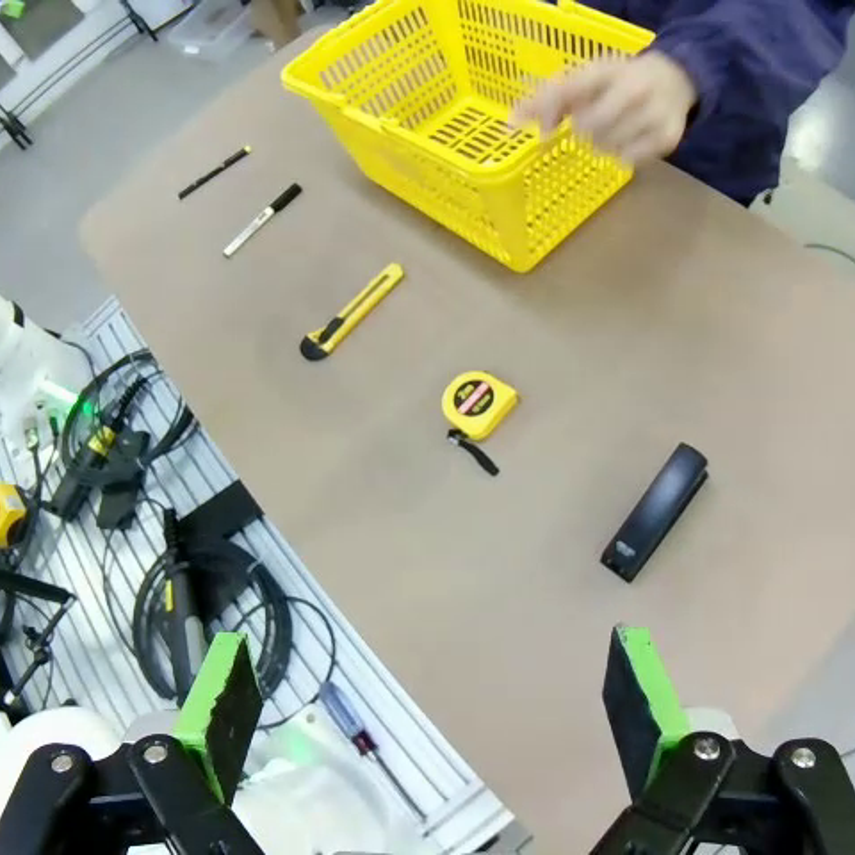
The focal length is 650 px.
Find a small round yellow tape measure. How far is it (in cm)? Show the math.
Position in the image: (476, 401)
Opposite edges: (455, 427), (496, 378)
Apparent size = sqrt((496 - 455)^2 + (427 - 378)^2) = 64 px
Physical size: about 6.1 cm
Depth = focal length * physical size / apparent size = 650 * 6.1 / 64 = 62.0 cm
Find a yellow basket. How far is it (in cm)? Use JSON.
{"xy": [415, 81], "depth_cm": 73.2}
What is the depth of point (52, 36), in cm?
304.5
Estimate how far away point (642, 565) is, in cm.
49.5
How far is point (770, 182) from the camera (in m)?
0.77
